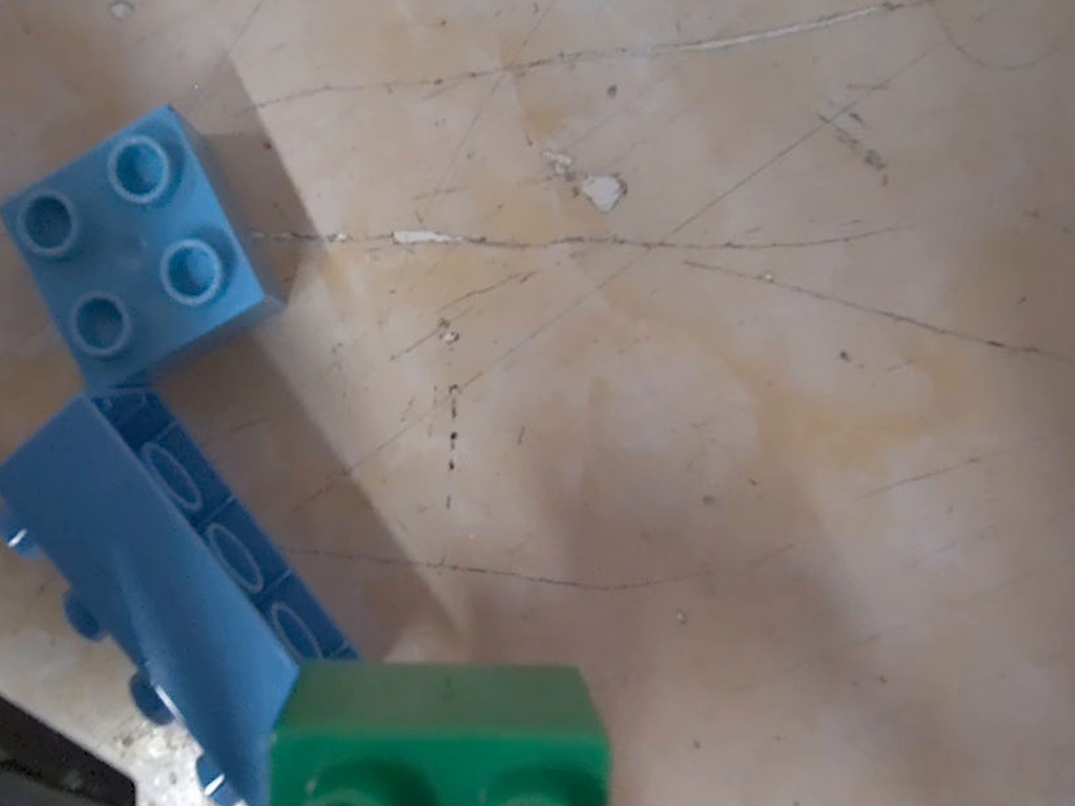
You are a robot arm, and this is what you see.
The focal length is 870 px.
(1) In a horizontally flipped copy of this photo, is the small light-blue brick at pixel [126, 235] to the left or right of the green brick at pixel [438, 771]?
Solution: Right
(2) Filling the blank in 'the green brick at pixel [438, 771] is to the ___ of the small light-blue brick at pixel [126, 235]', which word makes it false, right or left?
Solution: Left
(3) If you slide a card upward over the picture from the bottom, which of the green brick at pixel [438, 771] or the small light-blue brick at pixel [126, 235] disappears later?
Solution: The small light-blue brick
